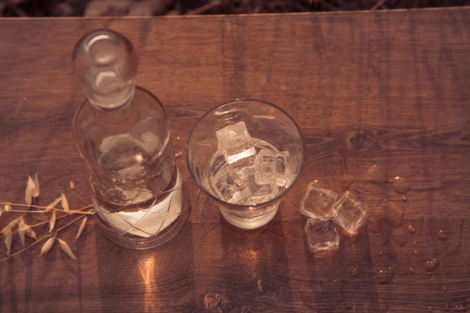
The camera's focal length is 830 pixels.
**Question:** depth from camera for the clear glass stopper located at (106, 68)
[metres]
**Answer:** 0.561

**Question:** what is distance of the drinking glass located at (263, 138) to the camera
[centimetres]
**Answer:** 69.9

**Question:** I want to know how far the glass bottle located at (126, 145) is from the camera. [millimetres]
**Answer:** 645

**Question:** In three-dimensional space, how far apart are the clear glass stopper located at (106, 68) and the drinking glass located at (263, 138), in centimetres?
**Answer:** 18.3

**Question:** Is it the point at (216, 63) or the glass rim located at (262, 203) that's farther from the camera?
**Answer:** point at (216, 63)

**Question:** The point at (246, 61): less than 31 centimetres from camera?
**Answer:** Nope.

